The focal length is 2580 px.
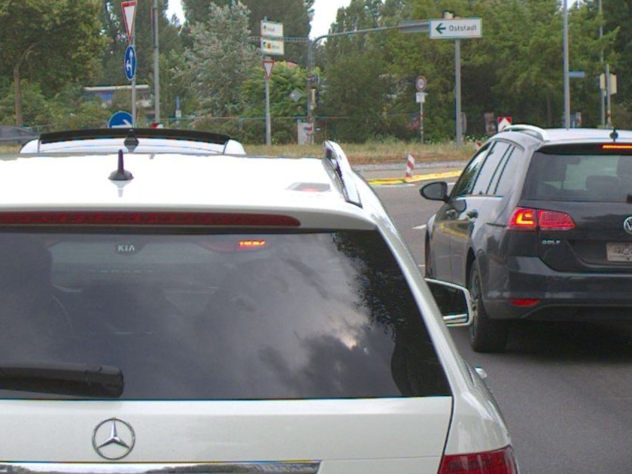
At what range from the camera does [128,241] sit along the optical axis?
200 inches

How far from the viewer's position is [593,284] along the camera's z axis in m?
15.9

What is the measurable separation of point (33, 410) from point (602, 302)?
445 inches

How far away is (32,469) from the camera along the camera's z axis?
4778 mm

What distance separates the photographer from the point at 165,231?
5081 mm

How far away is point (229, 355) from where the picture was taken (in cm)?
579

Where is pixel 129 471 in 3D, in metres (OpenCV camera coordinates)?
(-0.34, 0.43, 4.78)

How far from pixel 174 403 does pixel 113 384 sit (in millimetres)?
122

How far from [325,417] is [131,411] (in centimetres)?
37

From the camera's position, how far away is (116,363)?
15.9 feet

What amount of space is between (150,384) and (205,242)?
0.39m

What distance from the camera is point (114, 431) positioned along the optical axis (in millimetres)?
4847

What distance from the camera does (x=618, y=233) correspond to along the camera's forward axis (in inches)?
627

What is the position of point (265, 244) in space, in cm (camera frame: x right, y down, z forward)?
(-10, 1, 514)

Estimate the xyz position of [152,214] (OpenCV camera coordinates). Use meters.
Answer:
(-0.33, -0.04, 5.17)

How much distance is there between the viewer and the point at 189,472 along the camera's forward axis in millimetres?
4796

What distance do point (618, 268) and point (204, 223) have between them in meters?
10.9
